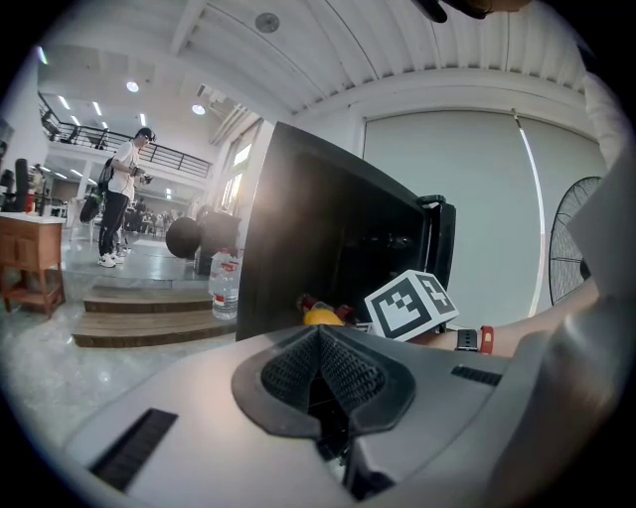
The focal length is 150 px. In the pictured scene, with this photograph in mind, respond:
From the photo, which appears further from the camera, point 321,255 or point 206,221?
point 206,221

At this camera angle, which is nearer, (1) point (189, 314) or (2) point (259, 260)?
(2) point (259, 260)

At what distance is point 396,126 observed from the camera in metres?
1.335

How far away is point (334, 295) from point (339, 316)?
145 millimetres

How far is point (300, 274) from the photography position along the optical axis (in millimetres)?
532

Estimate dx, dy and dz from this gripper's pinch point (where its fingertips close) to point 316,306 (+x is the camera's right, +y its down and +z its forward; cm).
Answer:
(-1.2, 11.2, 34.1)

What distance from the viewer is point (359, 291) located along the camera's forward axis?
47.0 cm

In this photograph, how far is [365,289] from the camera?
44.8cm

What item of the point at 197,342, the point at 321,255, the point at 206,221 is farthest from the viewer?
the point at 206,221

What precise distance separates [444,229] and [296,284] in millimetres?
471

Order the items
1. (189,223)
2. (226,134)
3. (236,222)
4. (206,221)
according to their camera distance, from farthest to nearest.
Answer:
1. (226,134)
2. (236,222)
3. (206,221)
4. (189,223)

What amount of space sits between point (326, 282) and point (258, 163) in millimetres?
2941

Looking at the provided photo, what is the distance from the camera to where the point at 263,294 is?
0.569 ft

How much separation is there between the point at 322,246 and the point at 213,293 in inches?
58.55

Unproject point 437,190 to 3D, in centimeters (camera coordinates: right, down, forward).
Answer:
(110.6, -57.4, 111.1)

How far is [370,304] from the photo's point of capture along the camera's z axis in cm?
16.4

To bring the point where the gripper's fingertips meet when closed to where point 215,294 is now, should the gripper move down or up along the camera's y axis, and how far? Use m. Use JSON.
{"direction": "down", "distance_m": 0.349}

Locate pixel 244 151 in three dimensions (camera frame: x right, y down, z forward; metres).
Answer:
(-2.307, -3.242, 3.961)

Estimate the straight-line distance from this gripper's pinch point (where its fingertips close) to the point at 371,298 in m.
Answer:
0.078

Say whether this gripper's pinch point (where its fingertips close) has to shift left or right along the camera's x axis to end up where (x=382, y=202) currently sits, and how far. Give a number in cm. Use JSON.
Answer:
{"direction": "right", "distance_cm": 12.9}

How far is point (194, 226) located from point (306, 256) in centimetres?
192.0

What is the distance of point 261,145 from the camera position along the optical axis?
2.590 metres

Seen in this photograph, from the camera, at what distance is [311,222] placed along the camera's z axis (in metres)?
0.524

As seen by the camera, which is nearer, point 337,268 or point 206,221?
point 337,268

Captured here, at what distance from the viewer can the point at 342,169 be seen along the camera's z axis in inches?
8.21

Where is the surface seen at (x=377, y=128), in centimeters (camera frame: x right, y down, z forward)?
(73.7, -155.1, 147.5)

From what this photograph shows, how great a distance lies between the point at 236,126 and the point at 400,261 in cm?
683.9
